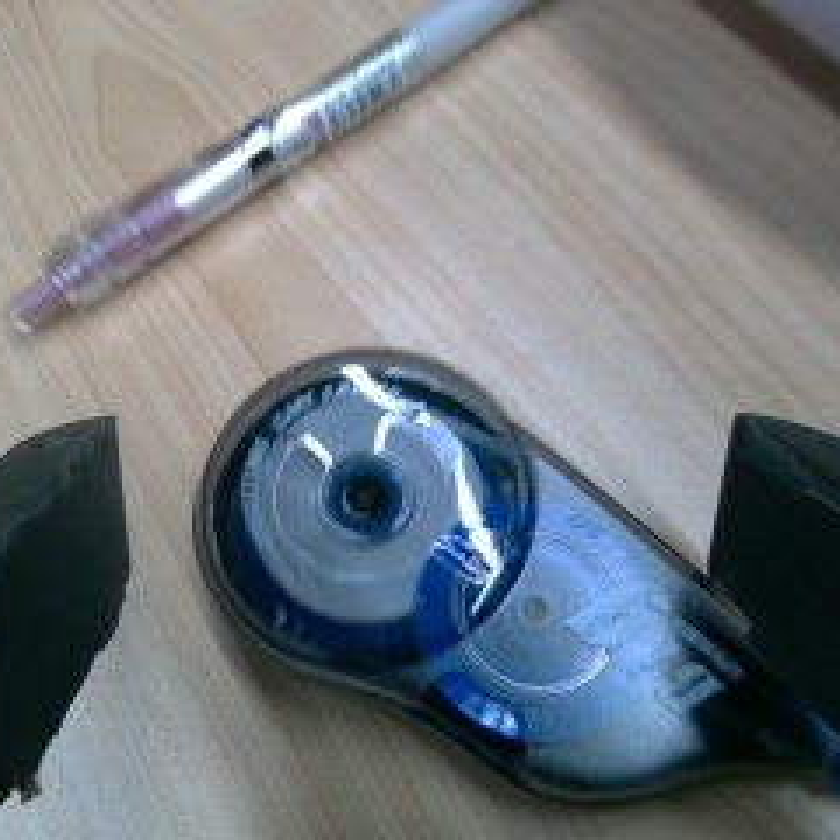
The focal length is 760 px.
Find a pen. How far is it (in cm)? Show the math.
Pixel: (131, 236)
Edge pixels: (249, 127), (280, 173)
Size in pixels = sqrt((280 - 249)**2 + (173 - 127)**2) = 55 px
Physical size ~ 1.1 cm
Depth = focal length * physical size / size in pixels = 760 * 1.1 / 55 = 15.2 cm
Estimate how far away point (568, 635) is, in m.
0.09
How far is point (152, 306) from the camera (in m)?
0.15
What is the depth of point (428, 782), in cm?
10.4
